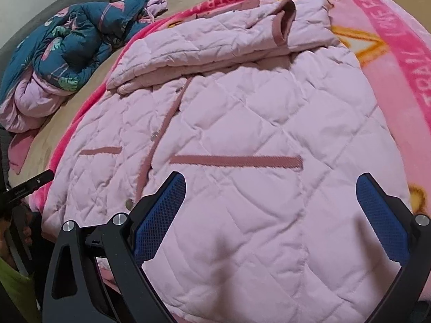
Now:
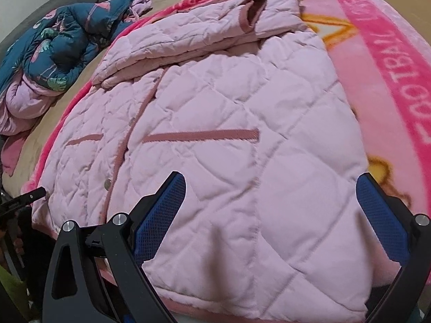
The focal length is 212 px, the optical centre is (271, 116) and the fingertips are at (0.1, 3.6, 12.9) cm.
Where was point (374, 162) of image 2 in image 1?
[412, 190]
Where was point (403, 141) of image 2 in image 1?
out of view
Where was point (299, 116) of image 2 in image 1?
[344, 144]
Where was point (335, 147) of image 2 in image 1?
[381, 179]
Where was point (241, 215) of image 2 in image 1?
[289, 249]
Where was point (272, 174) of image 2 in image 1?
[319, 205]
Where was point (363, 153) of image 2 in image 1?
[406, 184]
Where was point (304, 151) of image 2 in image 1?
[351, 183]
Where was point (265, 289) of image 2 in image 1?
[310, 318]
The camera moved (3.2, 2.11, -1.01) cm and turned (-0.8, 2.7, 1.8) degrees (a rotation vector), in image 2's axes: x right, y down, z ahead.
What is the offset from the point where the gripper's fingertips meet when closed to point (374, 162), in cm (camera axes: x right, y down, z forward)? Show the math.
Match in image 1: (412, 190)
Lens distortion: too large to triangulate
Depth ≈ 17.9 cm
Right of the camera ≈ 9.7 cm
Down from the camera ≈ 4.3 cm
From the fingertips = (right, down, depth) - fingertips = (9.7, 4.3, 17.9) - (0.1, 3.6, 12.9) = (9.6, 0.7, 5.0) cm
Between the fingers? no
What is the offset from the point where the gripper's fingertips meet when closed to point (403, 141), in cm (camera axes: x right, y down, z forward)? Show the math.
Match in image 1: out of view, so can't triangulate
Depth ≈ 18.5 cm
Right of the camera ≈ 13.5 cm
Down from the camera ≈ 2.6 cm
From the fingertips = (right, down, depth) - fingertips = (13.5, 2.6, 18.5) - (0.1, 3.6, 12.9) = (13.4, -1.0, 5.6) cm
Between the fingers? no
